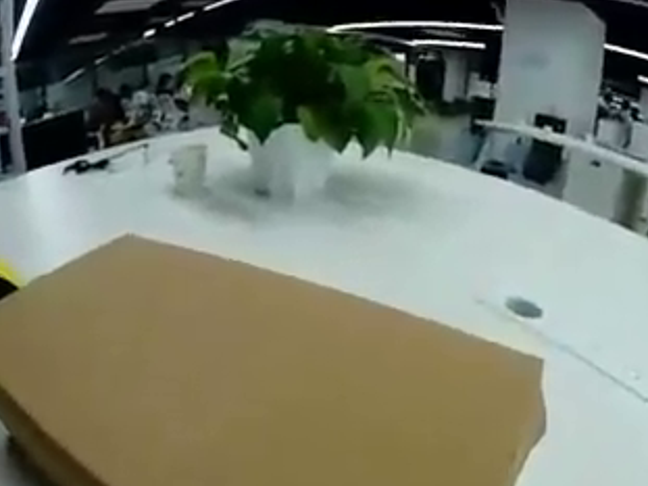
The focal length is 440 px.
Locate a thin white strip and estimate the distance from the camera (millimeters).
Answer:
(630,389), 302 millimeters

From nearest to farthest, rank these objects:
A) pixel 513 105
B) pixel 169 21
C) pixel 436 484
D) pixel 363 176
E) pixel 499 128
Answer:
1. pixel 436 484
2. pixel 363 176
3. pixel 499 128
4. pixel 513 105
5. pixel 169 21

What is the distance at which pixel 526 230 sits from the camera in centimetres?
66.9

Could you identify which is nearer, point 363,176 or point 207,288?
point 207,288

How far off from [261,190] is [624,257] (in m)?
0.623

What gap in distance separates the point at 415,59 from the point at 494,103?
4.329 feet

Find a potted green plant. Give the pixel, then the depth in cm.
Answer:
(296, 92), 63.4 cm

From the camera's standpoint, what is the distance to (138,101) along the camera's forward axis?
18.244 ft

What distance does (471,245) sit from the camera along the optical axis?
0.575m

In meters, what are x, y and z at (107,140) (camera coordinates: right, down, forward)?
(-2.826, -1.554, 5.374)

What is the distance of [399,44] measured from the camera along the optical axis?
595.9cm

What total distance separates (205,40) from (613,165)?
224.28 inches

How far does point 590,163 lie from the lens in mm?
2613

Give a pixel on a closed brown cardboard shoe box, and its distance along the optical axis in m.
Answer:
[255,416], 0.133 m

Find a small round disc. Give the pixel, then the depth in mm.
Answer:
[526,309], 418 mm

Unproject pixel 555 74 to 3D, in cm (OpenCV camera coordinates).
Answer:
(277.2, -231.3, 471.4)

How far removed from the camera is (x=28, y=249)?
1.915 ft

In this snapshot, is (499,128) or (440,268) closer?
(440,268)

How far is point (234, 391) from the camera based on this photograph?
145mm

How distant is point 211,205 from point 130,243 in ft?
1.425

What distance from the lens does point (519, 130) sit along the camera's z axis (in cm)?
338.9
